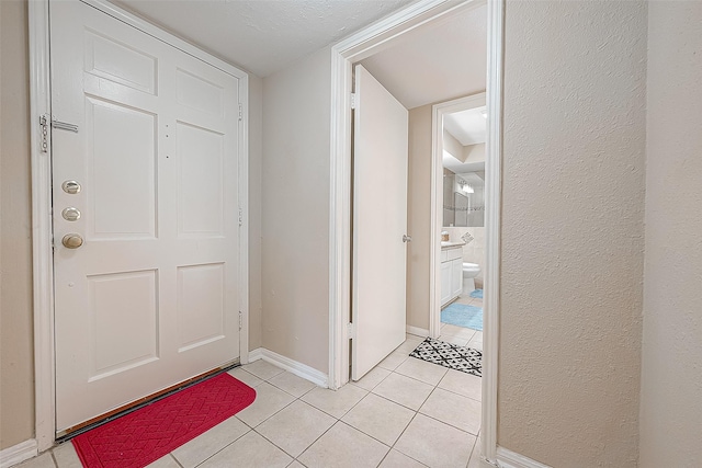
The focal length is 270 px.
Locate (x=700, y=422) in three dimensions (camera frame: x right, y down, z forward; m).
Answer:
(0.72, 0.39, 0.56)

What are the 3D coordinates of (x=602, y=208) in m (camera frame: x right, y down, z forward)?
(0.86, -0.09, 0.92)

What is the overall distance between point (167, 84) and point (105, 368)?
1.56 m

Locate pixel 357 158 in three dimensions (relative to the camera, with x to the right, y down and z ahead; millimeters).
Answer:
(38, -480, 1697)

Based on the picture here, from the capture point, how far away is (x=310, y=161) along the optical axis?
175 centimetres

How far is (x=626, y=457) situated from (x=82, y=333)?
2235 millimetres

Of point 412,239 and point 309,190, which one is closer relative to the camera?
point 309,190

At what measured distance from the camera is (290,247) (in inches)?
73.6

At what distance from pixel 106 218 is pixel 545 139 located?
200cm

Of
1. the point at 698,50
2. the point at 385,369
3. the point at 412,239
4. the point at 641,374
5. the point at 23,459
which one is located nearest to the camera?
the point at 698,50

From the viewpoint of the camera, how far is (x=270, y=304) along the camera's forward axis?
6.54 feet

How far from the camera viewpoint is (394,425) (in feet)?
4.41

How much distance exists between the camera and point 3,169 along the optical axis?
3.51 feet

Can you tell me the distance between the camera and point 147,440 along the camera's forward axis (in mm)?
1219

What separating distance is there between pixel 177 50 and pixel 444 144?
319 centimetres

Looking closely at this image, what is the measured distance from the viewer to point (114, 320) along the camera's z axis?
1375 mm

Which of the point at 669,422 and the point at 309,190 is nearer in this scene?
the point at 669,422

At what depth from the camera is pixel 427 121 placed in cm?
244

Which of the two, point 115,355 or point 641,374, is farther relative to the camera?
point 115,355

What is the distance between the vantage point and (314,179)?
5.69ft

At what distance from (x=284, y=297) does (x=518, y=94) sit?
1733 millimetres

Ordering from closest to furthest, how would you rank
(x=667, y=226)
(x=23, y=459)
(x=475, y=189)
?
1. (x=667, y=226)
2. (x=23, y=459)
3. (x=475, y=189)

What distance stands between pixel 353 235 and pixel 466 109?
1614 mm
